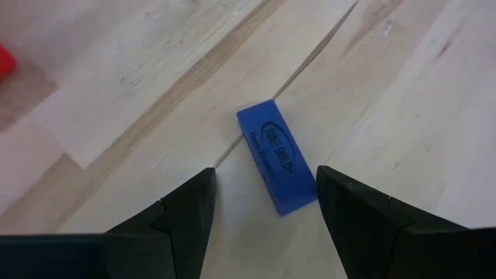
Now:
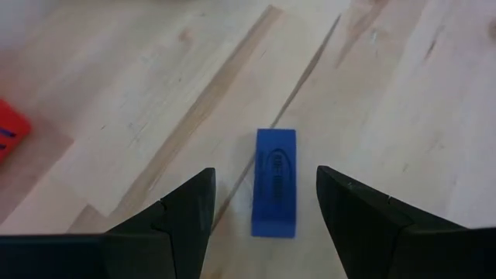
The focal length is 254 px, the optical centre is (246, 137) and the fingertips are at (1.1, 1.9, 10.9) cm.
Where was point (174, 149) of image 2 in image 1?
[165, 111]
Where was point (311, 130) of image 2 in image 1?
[308, 114]
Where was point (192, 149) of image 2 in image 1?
[183, 114]
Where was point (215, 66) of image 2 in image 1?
[220, 32]
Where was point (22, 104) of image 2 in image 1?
[10, 41]
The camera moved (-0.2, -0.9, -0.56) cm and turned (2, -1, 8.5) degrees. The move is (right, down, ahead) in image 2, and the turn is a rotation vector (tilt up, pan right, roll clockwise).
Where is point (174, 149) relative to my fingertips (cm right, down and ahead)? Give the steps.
Match in image 1: (165, 111)
Lens distortion: small
With the camera's turn undone = (165, 111) rotated by (-2, 1, -8.5) degrees = (168, 132)
Parallax in y = 132 - 149 = -17 px
Pixels from centre = 132 - 137 = -5 px
Depth = (focal length · move down - pixels from centre · move ahead) / parallax = (254 · (-0.9) - (-5) · (-0.56)) / (-17) = (-228.6 - 2.8) / (-17) = -231.4 / (-17) = 13.6 cm
Right of the camera = (x - centre x) · depth / focal length = (174 - 246) · 13.6 / 254 = -3.9 cm
Down from the camera = (y - centre y) · depth / focal length = (149 - 137) · 13.6 / 254 = 0.6 cm
From the fingertips = (right, down, depth) - fingertips = (-3.9, 0.6, 13.6) - (1.1, 1.9, 10.9) = (-5.0, -1.3, 2.7) cm
Is that point where the fingertips would close? no
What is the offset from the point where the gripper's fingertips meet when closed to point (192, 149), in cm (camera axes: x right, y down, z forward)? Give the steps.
Match in image 1: (183, 114)
Lens distortion: small
With the camera's turn undone = (183, 114) rotated by (-2, 1, -8.5) degrees = (186, 132)
Parallax in y = 132 - 149 = -17 px
Pixels from centre = 132 - 137 = -5 px
Depth = (focal length · move down - pixels from centre · move ahead) / parallax = (254 · (-0.9) - (-5) · (-0.56)) / (-17) = (-228.6 - 2.8) / (-17) = -231.4 / (-17) = 13.6 cm
Right of the camera = (x - centre x) · depth / focal length = (192 - 246) · 13.6 / 254 = -2.9 cm
Down from the camera = (y - centre y) · depth / focal length = (149 - 137) · 13.6 / 254 = 0.6 cm
From the fingertips = (right, down, depth) - fingertips = (-2.9, 0.6, 13.6) - (1.1, 1.9, 10.9) = (-4.0, -1.3, 2.7) cm
Is that point where the fingertips would close? no
